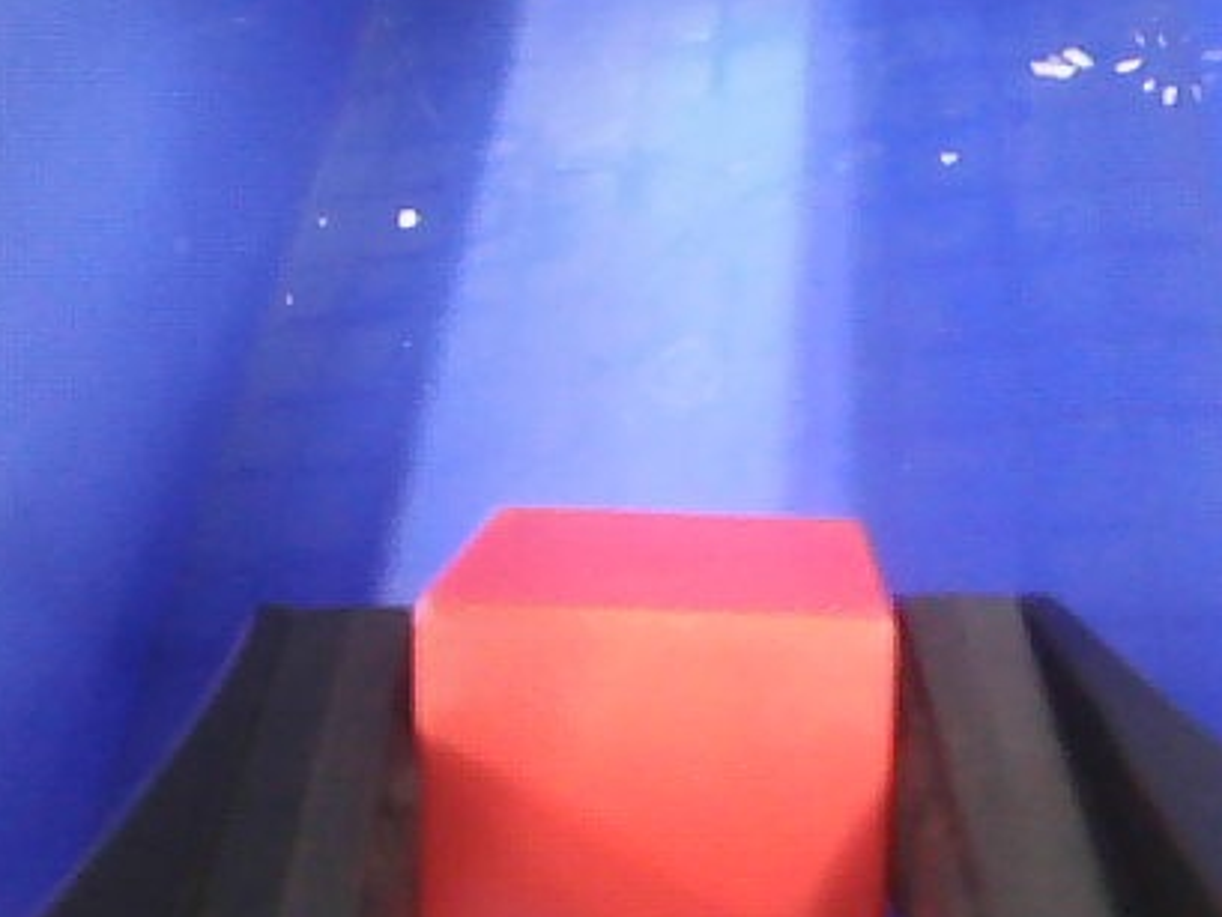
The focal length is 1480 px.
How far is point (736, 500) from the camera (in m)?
0.42
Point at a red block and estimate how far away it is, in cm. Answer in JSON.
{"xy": [655, 694], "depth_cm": 10.1}
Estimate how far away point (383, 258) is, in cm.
52.0
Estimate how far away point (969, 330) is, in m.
0.44
